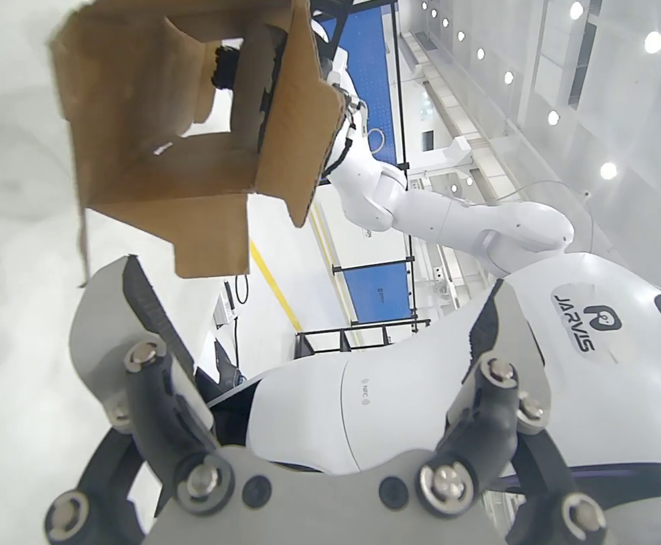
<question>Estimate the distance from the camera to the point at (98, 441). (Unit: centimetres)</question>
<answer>25.7 centimetres.</answer>
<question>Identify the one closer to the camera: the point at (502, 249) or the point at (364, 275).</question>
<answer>The point at (502, 249).</answer>
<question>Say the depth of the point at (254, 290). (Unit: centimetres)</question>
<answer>198.6 centimetres.</answer>
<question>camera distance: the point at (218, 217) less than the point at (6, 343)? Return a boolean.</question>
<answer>True</answer>
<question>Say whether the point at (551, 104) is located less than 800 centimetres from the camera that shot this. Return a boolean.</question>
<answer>True</answer>
